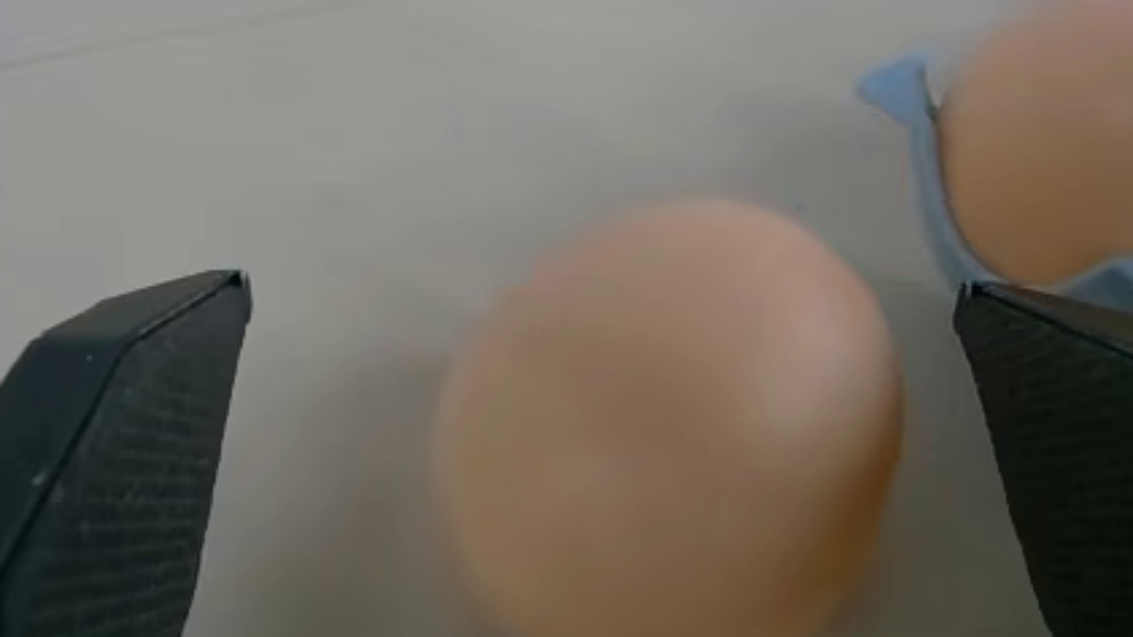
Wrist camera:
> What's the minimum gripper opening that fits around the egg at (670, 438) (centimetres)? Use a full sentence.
To fit around the egg at (670, 438), the fingers should spread 4.7 centimetres.
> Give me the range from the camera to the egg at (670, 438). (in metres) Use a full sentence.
Measured from the camera, the egg at (670, 438) is 0.088 metres away.
